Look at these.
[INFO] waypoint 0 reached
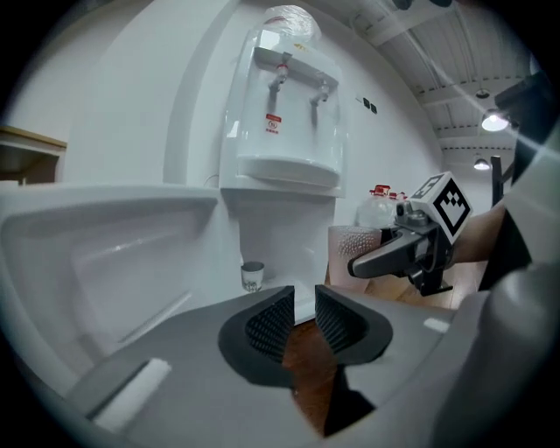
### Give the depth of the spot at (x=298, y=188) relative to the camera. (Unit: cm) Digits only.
26.2

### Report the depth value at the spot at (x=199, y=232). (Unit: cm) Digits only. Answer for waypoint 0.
20.5

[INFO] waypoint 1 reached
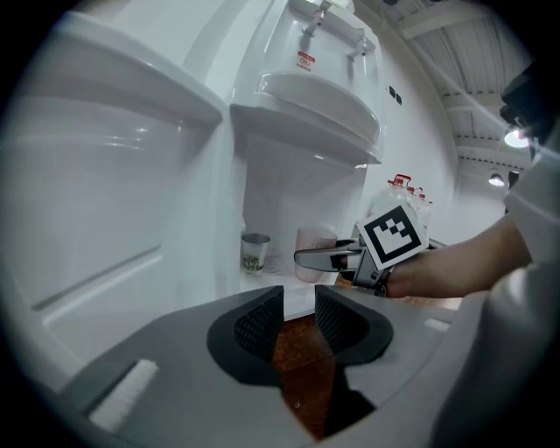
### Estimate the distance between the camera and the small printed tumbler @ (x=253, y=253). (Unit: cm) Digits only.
30.4

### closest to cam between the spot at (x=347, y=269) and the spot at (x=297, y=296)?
spot at (x=347, y=269)

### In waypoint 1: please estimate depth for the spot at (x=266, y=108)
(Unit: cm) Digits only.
12.9

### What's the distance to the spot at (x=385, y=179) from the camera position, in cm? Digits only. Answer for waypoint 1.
85.4

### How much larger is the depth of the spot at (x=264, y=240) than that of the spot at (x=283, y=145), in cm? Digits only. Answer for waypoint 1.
15.3

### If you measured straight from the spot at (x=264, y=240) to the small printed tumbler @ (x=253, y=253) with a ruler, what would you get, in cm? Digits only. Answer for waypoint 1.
5.3

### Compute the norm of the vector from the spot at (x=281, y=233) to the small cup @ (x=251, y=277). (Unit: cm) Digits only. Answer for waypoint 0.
19.8

